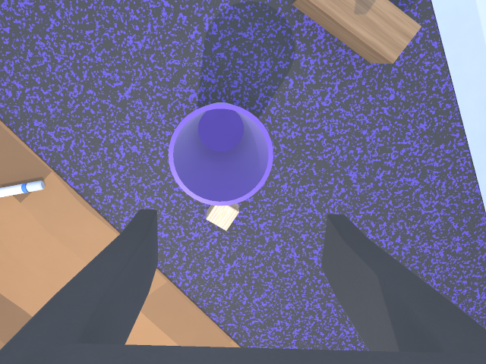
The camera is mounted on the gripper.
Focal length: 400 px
What's the 3D distance the block located at (222, 215) to the cup located at (220, 154)?
Answer:
roughly 5.4 centimetres
Please report the distance between the lens and the spot at pixel (183, 19).
Answer:
Close to 32.8 centimetres.
Estimate how far from the lens the cup located at (220, 154) is.
Answer:
Looks like 35.1 centimetres.
